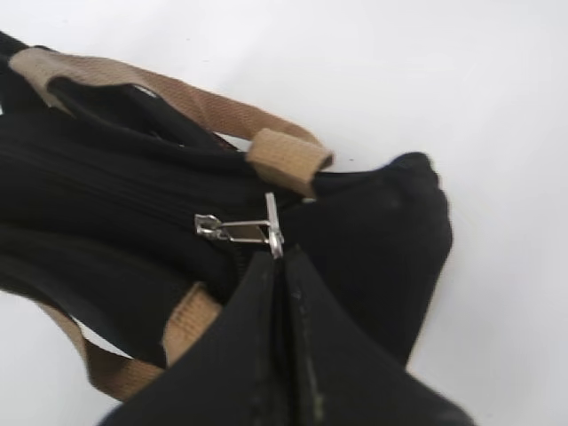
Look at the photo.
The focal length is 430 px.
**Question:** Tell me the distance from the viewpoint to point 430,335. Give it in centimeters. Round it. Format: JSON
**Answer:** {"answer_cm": 29}

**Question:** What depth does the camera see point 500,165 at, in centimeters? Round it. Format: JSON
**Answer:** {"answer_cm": 30}

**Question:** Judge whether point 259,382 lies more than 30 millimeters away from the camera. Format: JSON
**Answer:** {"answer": true}

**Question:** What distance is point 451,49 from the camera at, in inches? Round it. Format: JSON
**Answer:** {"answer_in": 13}

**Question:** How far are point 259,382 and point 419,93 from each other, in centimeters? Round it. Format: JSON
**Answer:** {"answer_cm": 30}

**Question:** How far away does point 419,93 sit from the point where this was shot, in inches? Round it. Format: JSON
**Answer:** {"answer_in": 13}

